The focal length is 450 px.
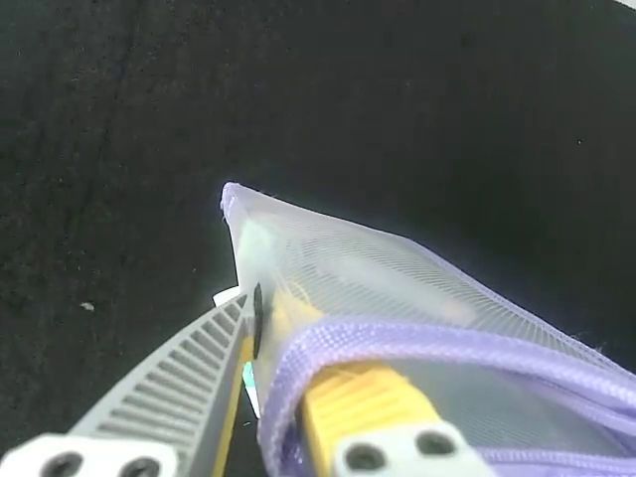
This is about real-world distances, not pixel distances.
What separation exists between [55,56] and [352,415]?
0.295 meters

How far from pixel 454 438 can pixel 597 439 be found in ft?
0.242

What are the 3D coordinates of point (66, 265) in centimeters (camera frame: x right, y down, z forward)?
(-14.6, 2.0, 27.5)

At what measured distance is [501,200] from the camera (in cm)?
33.1

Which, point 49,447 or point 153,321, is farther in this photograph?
point 153,321

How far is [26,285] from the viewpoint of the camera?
0.271m

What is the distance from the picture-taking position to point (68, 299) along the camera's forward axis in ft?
0.901

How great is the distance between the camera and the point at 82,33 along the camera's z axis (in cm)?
28.4

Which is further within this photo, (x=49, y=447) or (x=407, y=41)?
(x=407, y=41)

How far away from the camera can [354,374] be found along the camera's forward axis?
0.305ft

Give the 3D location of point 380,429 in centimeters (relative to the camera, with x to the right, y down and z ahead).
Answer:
(1.2, 3.3, 7.5)

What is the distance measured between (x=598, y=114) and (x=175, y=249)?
331 millimetres

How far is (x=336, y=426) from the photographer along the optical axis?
78mm

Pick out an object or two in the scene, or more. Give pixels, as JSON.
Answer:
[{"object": "purple pouch", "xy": [378, 288]}]

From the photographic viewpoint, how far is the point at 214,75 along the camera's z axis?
0.298m

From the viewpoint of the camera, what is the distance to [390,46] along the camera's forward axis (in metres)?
0.321

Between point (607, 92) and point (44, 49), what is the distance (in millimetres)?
403
